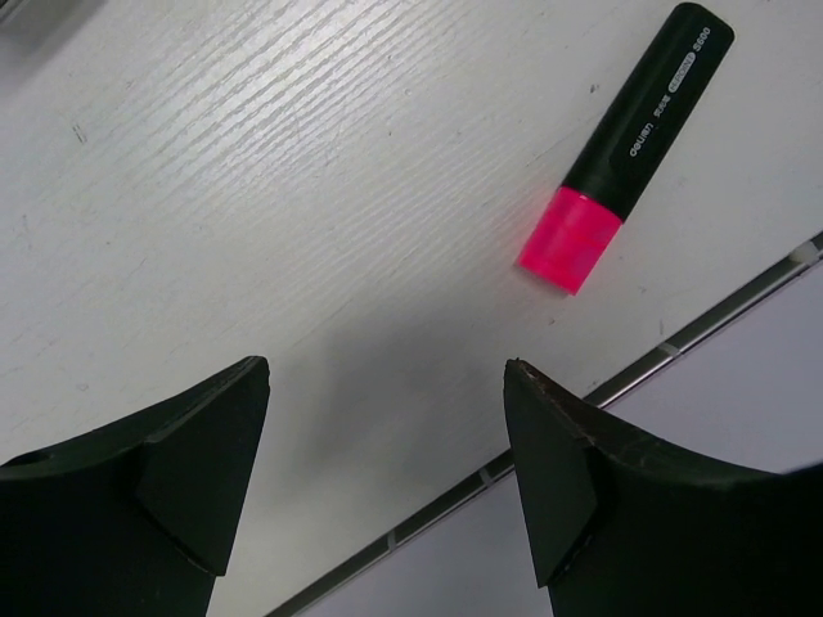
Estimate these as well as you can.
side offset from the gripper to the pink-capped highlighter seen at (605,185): 7.6 centimetres to the right
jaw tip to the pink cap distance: 8.7 centimetres
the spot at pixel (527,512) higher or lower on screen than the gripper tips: lower
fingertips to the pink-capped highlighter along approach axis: 6.5 centimetres
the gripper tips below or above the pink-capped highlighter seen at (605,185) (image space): below
